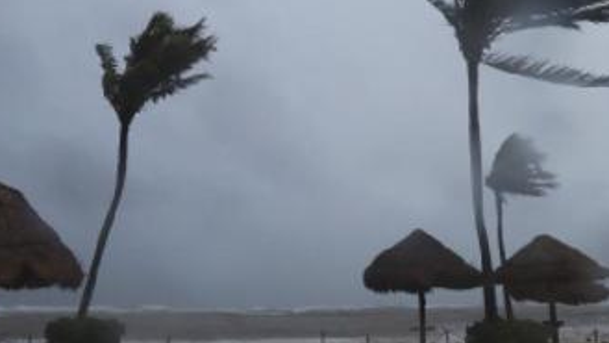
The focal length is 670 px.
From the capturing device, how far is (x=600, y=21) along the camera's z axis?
44.0 feet

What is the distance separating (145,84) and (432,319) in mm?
40800

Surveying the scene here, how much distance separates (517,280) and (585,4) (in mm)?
7399

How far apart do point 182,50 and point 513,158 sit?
48.3ft

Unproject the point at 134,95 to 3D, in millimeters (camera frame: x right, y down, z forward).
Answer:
(-4542, -2044, 17816)

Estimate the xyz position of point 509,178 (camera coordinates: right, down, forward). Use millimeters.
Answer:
(8161, 265, 26547)

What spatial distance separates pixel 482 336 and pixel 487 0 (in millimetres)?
6830

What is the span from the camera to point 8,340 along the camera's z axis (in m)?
30.6

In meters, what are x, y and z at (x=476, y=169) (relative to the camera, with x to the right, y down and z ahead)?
(3.71, -0.06, 14.39)

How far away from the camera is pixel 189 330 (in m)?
37.2

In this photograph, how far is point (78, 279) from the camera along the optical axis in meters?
10.7

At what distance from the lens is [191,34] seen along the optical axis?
1861 centimetres

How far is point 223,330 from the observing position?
124ft

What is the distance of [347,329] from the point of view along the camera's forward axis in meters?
41.1

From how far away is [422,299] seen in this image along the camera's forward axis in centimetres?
1790

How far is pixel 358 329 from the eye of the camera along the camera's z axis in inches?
1612
